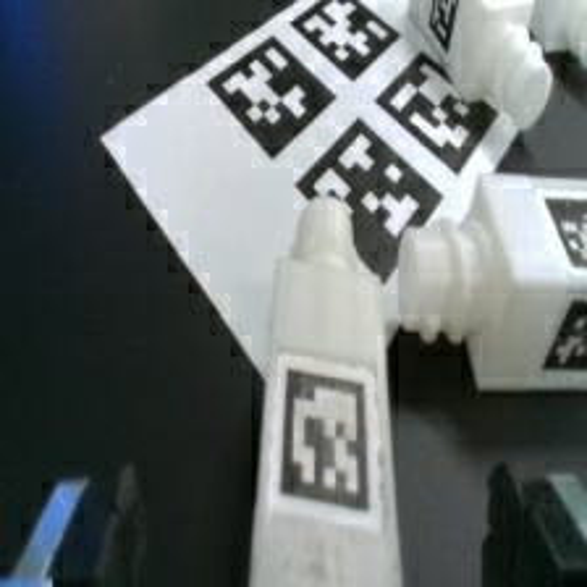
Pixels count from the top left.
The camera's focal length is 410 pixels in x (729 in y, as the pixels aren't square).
farthest of the point at (326, 116) and the point at (56, 339) = point at (326, 116)
the point at (239, 428) distance to camera (cm) = 13.2
camera range to the point at (378, 321) (cm) = 11.3
foreground pick, the point at (61, 318) vs the point at (226, 182) = point at (61, 318)
the point at (119, 237) range from camera (cm) = 16.5
spatial distance the point at (239, 428) to the point at (119, 237) (cm) = 7.2
